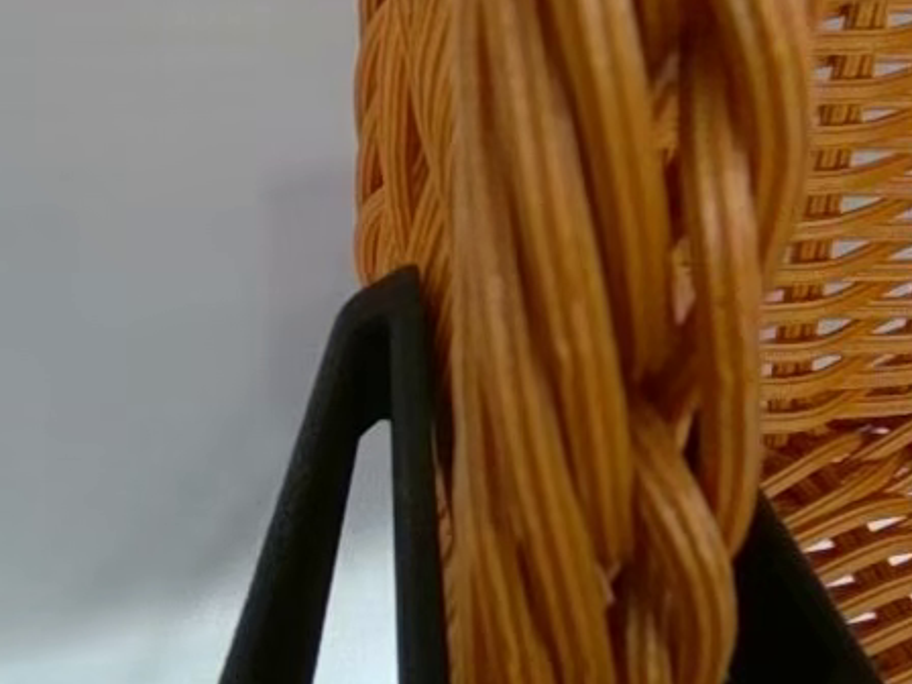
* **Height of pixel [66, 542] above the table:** 0.000 m
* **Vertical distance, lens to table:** 0.192 m
